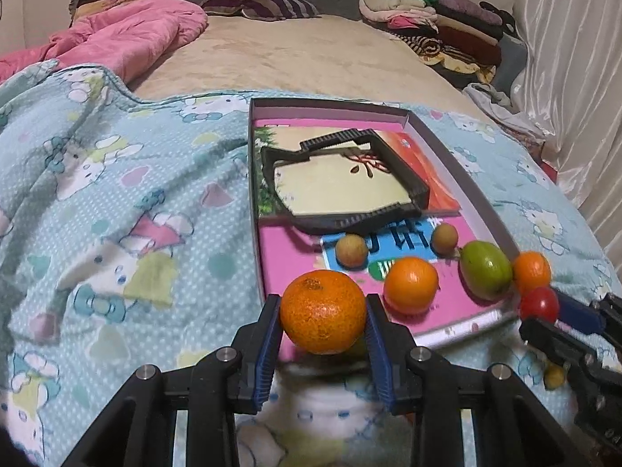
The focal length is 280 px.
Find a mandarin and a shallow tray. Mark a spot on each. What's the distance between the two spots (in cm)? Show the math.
Mandarin: pixel (323, 312), depth ≈ 10.1 cm
Shallow tray: pixel (462, 182), depth ≈ 28.2 cm
Gap across the image ≈ 17.9 cm
Depth gap = 28.2 − 10.1 = 18.1 cm
Total distance = √(gap across the image² + depth gap²) = √(17.9² + 18.1²) = 25.5 cm
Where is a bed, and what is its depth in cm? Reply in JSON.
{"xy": [292, 52], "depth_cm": 58.2}
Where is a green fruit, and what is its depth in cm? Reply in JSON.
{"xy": [485, 270], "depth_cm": 18.8}
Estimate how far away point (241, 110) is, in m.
0.331
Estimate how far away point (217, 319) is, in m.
0.158
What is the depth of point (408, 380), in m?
0.069
